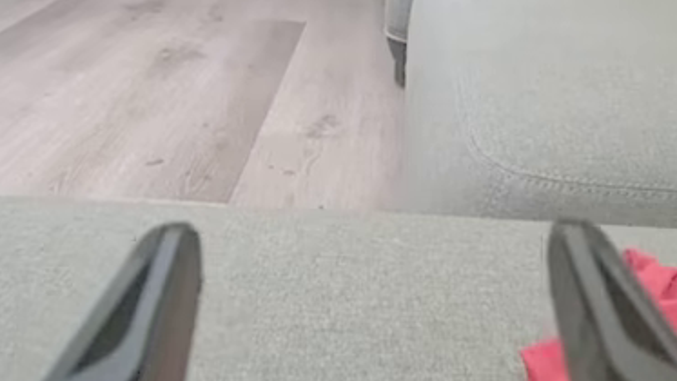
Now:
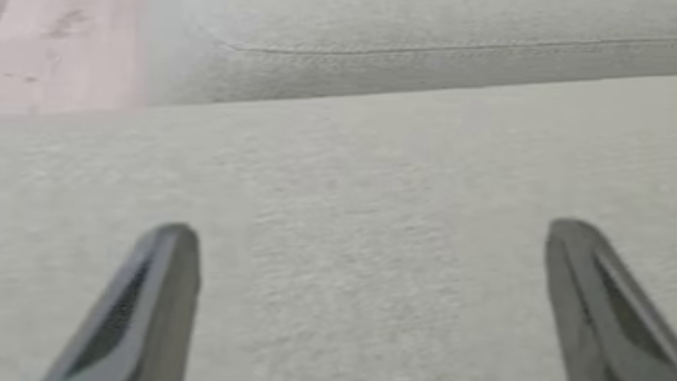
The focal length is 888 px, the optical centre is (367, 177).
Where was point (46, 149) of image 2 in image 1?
[391, 242]
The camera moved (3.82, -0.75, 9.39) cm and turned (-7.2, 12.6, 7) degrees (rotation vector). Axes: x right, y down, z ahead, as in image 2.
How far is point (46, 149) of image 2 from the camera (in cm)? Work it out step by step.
Match in image 1: (391, 242)
Lens distortion: small
With the camera's turn undone = (391, 242) rotated by (7.2, -12.6, -7) degrees = (195, 139)
Shift in x = 195 - 46 = 149 px
Pixels from centre = 195 - 367 = -172 px
Depth = (focal length * move right - pixels from centre * move ahead) / shift = (888 * 3.82 - (-172) * 9.39) / 149 = (3392.16 - (-1615.08)) / 149 = 5007.24 / 149 = 33.6 cm
